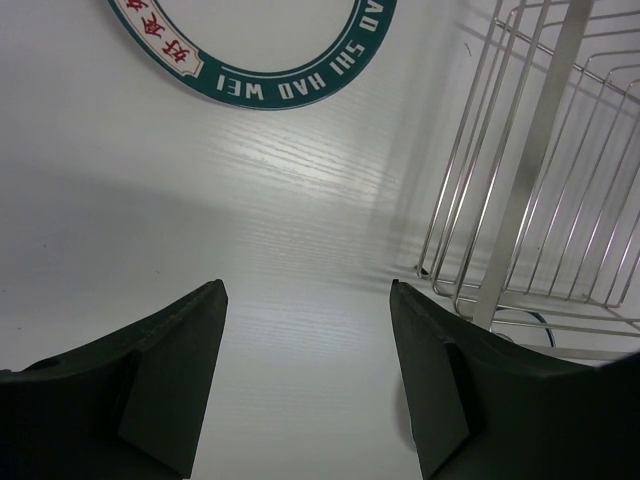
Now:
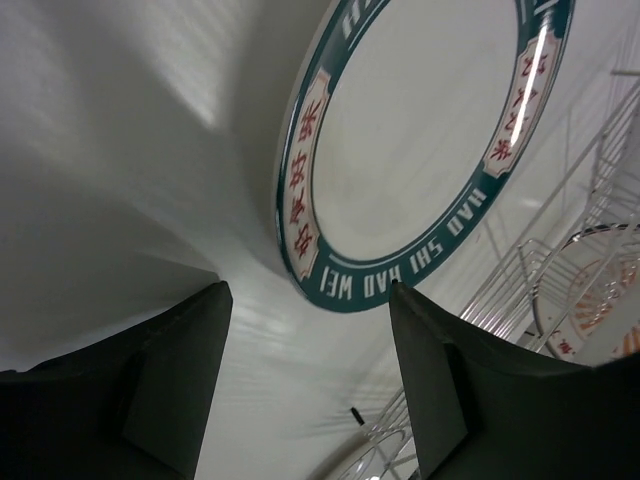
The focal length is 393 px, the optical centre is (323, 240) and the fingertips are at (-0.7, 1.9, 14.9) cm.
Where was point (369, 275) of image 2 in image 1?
[283, 83]
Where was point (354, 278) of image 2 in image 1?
[263, 85]
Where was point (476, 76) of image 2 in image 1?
out of view
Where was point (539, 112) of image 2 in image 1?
out of view
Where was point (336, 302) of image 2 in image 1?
[244, 100]
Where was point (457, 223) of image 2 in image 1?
[370, 20]
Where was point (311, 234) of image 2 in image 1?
[187, 48]
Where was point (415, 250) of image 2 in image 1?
[333, 56]
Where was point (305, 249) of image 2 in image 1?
[183, 57]
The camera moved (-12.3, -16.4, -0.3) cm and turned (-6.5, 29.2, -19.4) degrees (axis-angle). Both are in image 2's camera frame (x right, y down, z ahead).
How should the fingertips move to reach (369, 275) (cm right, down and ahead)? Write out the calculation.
Same point in image 1: (283, 83)
Lens distortion: small
Corrected for the turn = (283, 83) rotated by (6.5, -29.2, 19.4) degrees = (127, -49)
Parallax in y = -49 - 275 = -324 px
Pixels from centre = -49 - 240 = -289 px
Depth = (focal length * move down - pixels from centre * move ahead) / parallax = (393 * (-16.4) - (-289) * (-0.3)) / (-324) = (-6445.2 - 86.7) / (-324) = -6531.9 / (-324) = 20.2 cm
Right of the camera = (x - centre x) * depth / focal length = (369 - 323) * 20.2 / 393 = 2.4 cm
Down from the camera = (y - centre y) * depth / focal length = (275 - 240) * 20.2 / 393 = 1.8 cm
From the fingertips = (right, down, depth) - fingertips = (2.4, 1.8, 20.2) - (-0.7, 1.9, 14.9) = (3.1, -0.1, 5.3) cm
Between the fingers? no
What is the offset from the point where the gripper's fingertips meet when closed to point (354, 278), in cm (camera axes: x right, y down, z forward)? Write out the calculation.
Same point in image 1: (263, 85)
Lens distortion: small
Corrected for the turn = (263, 85) rotated by (6.5, -29.2, 19.4) degrees = (98, -63)
Parallax in y = -63 - 278 = -341 px
Pixels from centre = -63 - 240 = -303 px
Depth = (focal length * move down - pixels from centre * move ahead) / parallax = (393 * (-16.4) - (-303) * (-0.3)) / (-341) = (-6445.2 - 90.9) / (-341) = -6536.1 / (-341) = 19.2 cm
Right of the camera = (x - centre x) * depth / focal length = (354 - 323) * 19.2 / 393 = 1.5 cm
Down from the camera = (y - centre y) * depth / focal length = (278 - 240) * 19.2 / 393 = 1.9 cm
From the fingertips = (right, down, depth) - fingertips = (1.5, 1.9, 19.2) - (-0.7, 1.9, 14.9) = (2.2, 0.0, 4.3) cm
Between the fingers? no
